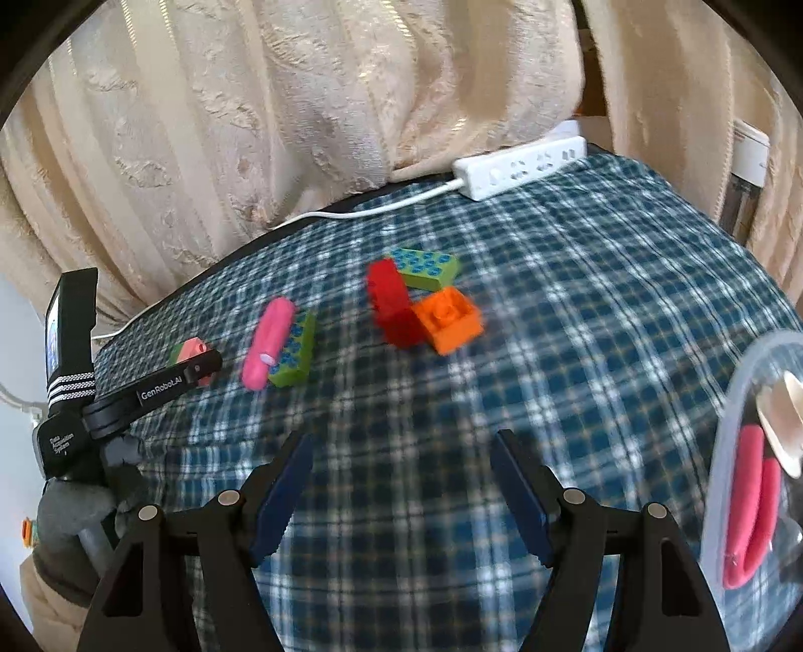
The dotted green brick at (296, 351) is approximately 0.024 metres in width.
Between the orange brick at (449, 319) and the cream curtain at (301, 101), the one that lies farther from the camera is the cream curtain.
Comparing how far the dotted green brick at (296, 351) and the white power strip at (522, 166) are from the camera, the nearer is the dotted green brick.
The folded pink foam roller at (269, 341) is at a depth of 0.216 metres.
